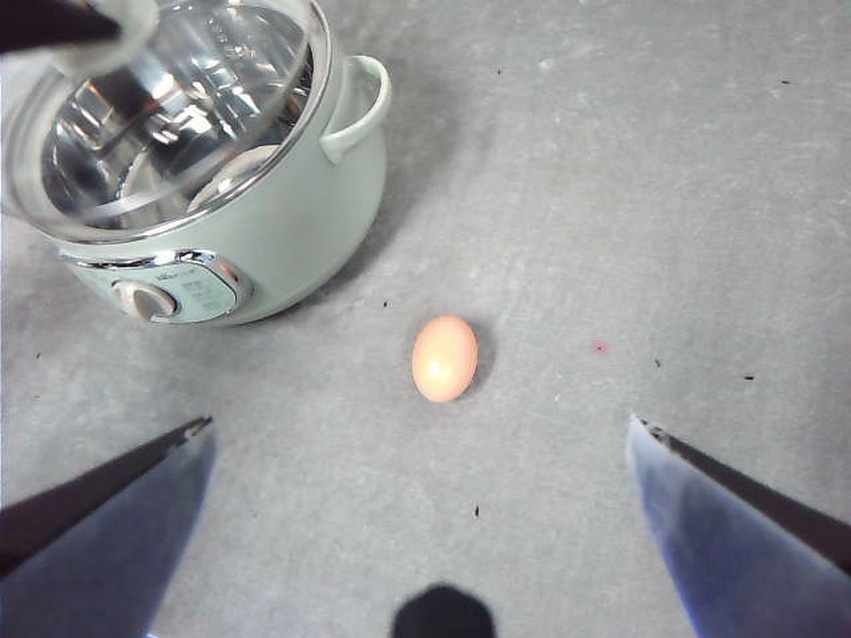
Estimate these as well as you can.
The z-distance from the camera to the pot handle at (338, 142) is 36.8 cm.
For the egg at (444, 358) versus the lid at (128, 132), the deeper object is the lid.
The round knob at (146, 302) is at a depth of 38.3 cm.
The round knob at (146, 302) and the pot handle at (338, 142) sit about 15.9 cm from each other.
To grasp the egg at (444, 358), the gripper must open about 4.1 cm.
